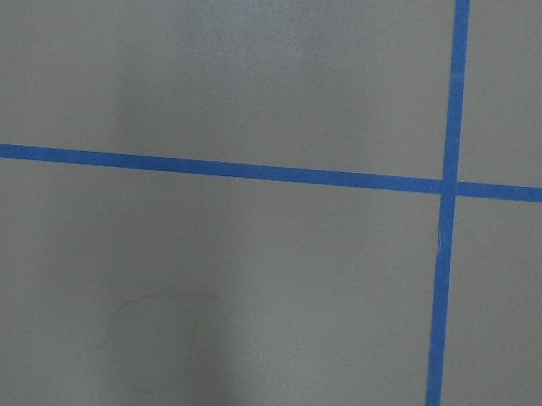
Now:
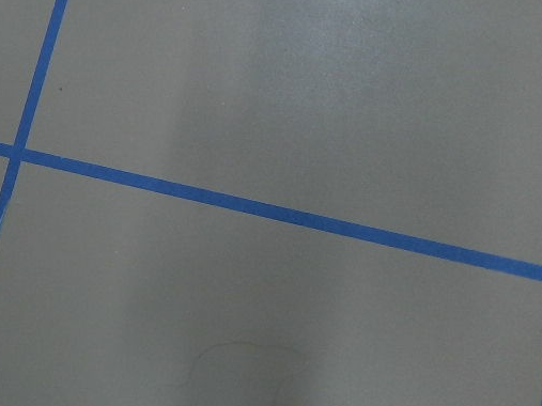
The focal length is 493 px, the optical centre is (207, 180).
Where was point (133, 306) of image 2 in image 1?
[42, 278]
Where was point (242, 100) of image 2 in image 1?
[122, 57]
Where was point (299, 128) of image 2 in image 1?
[183, 78]
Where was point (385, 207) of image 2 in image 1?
[274, 145]
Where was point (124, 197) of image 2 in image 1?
[16, 171]
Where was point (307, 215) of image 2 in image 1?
[201, 163]
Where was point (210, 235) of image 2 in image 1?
[108, 196]
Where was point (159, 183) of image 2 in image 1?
[50, 152]
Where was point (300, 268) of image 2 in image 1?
[201, 215]
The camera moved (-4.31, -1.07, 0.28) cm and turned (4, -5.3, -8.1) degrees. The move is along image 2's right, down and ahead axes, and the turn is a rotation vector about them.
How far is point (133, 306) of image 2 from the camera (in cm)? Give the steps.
In image 1: (42, 278)
Lens distortion: small
With the camera's turn undone = (42, 278) rotated by (-4, 5.3, 8.1) degrees = (75, 290)
Disparity in x = 75 − 133 = -58 px
Pixels from centre = 75 − 207 = -132 px
Depth = (focal length × move right − pixels from centre × move ahead) / disparity = (493 × (-4.31) − (-132) × 0.28) / (-58) = (-2124.83 − (-36.96)) / (-58) = -2087.87 / (-58) = 36.0 cm
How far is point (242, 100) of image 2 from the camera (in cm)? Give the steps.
In image 1: (122, 57)
Lens distortion: small
With the camera's turn undone = (122, 57) rotated by (-4, 5.3, 8.1) degrees = (184, 87)
Disparity in x = 184 − 242 = -58 px
Pixels from centre = 184 − 207 = -23 px
Depth = (focal length × move right − pixels from centre × move ahead) / disparity = (493 × (-4.31) − (-23) × 0.28) / (-58) = (-2124.83 − (-6.44)) / (-58) = -2118.39 / (-58) = 36.5 cm
